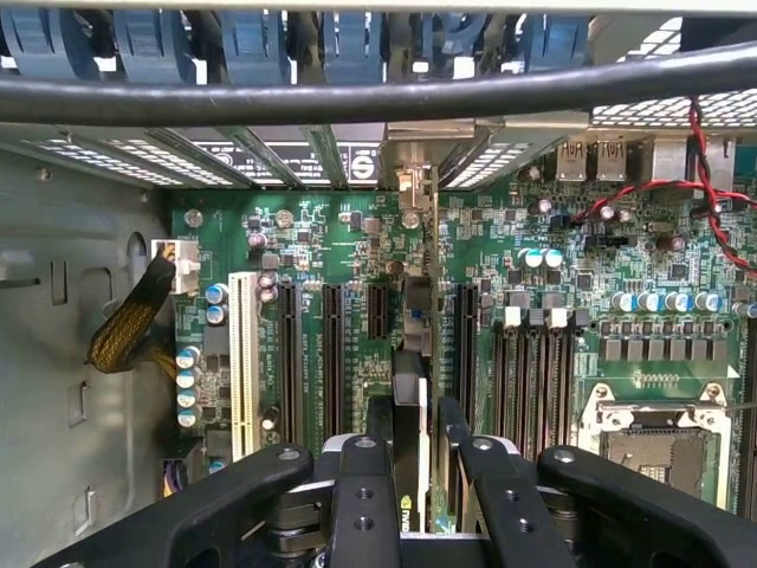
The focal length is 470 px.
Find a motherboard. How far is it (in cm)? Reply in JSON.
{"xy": [593, 331], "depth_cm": 22.2}
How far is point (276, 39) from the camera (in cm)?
9.1
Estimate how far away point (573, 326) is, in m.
0.203
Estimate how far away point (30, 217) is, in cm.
13.6
